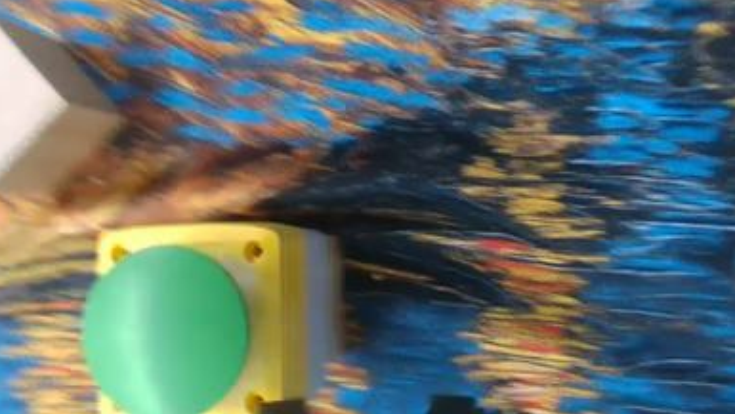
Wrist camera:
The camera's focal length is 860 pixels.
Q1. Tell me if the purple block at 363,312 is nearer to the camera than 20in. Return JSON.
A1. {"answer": null}

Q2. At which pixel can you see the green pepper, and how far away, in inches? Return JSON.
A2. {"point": null, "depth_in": null}

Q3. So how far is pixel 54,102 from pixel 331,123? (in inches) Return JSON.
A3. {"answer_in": 5.2}

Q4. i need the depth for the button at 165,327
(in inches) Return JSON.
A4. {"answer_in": 11.6}

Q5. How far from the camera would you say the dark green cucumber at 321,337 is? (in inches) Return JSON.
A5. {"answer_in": null}

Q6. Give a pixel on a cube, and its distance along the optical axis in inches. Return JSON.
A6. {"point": [8, 107], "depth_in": 15.9}

